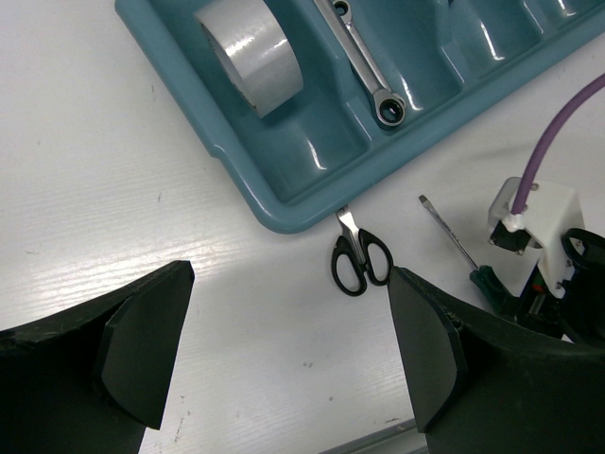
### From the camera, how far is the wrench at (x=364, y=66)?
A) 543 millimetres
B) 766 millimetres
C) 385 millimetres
C

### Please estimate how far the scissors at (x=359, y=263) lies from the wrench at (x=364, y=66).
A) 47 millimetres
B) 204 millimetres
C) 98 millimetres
B

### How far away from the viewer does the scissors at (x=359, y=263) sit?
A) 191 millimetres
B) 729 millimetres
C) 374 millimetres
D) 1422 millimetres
C

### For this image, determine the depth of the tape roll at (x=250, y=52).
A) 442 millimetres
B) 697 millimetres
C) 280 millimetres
C

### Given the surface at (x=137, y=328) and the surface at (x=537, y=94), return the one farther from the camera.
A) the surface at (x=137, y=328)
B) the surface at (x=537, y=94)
B

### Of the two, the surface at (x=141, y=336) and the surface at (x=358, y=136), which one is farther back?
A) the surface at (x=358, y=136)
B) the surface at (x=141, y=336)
A

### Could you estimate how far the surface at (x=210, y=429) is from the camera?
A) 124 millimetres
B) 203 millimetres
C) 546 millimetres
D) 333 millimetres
D

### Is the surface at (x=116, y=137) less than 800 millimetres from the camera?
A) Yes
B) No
A

